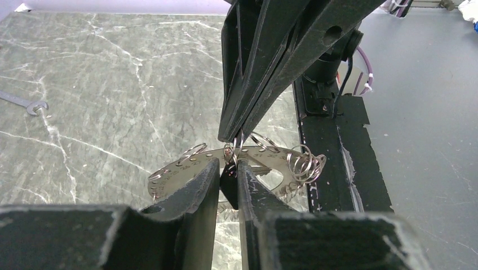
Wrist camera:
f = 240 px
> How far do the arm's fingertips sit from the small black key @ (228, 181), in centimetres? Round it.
Roughly 1cm
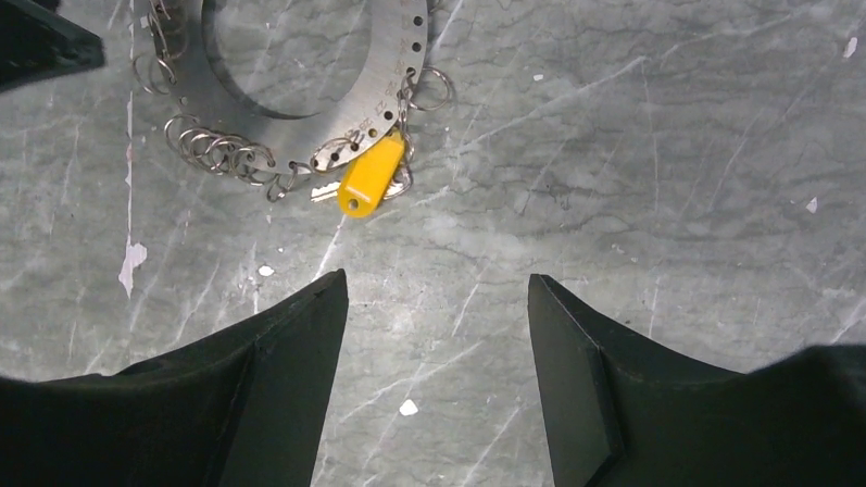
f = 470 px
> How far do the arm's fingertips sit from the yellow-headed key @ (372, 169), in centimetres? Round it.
Roughly 10cm
